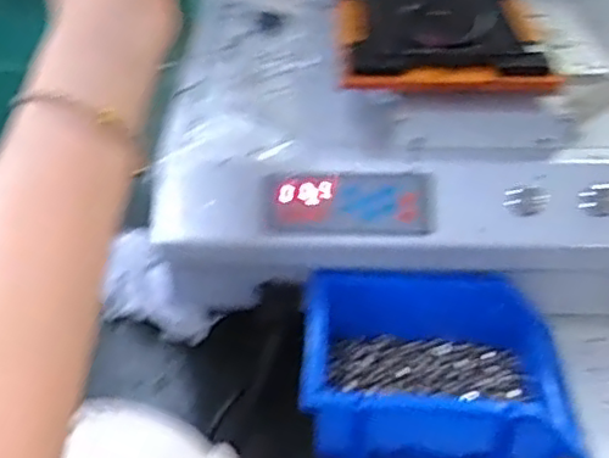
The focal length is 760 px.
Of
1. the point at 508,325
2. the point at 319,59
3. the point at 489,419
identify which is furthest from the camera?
the point at 319,59

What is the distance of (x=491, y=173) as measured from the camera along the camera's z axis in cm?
53.7

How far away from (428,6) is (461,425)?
0.321 m

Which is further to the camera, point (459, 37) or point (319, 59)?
point (319, 59)

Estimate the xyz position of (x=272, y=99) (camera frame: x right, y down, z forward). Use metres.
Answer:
(-0.026, -0.105, 0.610)

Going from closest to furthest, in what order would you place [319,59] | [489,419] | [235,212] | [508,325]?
[489,419] → [235,212] → [508,325] → [319,59]

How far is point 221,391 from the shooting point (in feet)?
1.865

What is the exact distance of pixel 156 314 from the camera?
608 mm

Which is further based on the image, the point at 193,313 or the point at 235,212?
the point at 193,313

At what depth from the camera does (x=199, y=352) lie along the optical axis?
57.2 cm

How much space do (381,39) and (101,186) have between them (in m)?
0.316

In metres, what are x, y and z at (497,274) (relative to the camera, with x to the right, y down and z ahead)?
(0.136, 0.032, 0.546)

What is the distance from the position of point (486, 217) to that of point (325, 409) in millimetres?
173

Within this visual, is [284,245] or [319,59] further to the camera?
[319,59]

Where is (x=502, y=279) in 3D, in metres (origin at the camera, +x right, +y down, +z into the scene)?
(0.140, 0.036, 0.549)

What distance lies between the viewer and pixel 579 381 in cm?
57.9

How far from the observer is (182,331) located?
60.4cm

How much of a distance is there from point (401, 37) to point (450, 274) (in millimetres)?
177

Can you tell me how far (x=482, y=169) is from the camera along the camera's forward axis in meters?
0.538

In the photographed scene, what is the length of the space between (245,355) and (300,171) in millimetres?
146

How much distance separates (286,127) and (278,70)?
0.101 metres

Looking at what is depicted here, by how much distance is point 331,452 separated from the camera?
0.509 meters

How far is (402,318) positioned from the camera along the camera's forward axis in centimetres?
57.6
